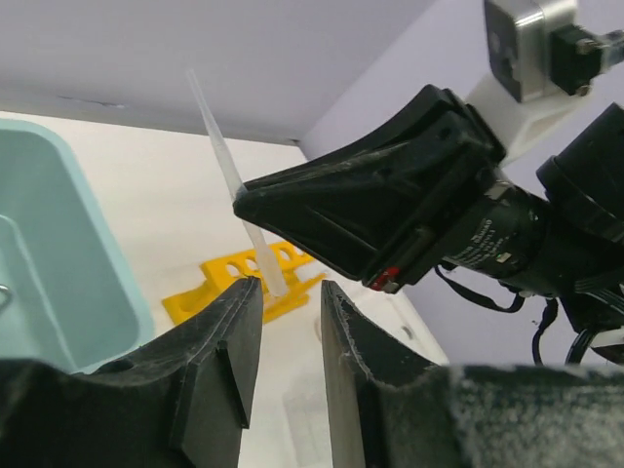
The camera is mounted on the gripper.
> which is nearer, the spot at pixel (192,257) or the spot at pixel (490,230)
The spot at pixel (490,230)
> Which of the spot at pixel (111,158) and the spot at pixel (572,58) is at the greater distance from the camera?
The spot at pixel (111,158)
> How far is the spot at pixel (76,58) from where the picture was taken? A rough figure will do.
53 cm
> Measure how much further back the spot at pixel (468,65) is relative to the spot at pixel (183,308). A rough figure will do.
29 cm
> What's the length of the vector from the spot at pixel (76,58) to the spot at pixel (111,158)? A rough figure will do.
13 cm
